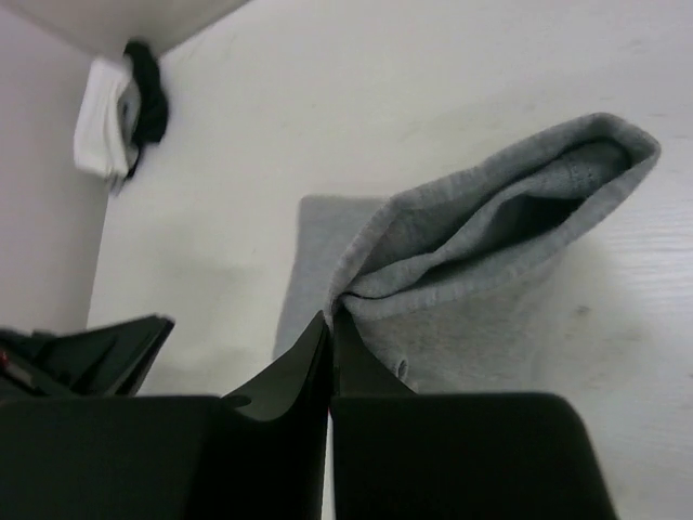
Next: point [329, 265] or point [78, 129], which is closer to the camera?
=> Of the two, point [329, 265] and point [78, 129], the one nearest the camera is point [329, 265].
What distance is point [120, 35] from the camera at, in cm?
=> Seen from the camera, point [120, 35] lies at a depth of 73.3 centimeters.
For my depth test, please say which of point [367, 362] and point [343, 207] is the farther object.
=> Depth comparison of point [367, 362] and point [343, 207]: the farther is point [343, 207].
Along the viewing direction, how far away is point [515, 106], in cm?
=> As far as I can tell, point [515, 106] is 33.2 centimeters from the camera.
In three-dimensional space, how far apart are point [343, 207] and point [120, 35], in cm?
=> Point [120, 35] lies at a distance from point [343, 207] of about 61.1 centimeters.
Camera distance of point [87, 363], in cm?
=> The z-distance from the camera to point [87, 363] is 32.3 centimeters.
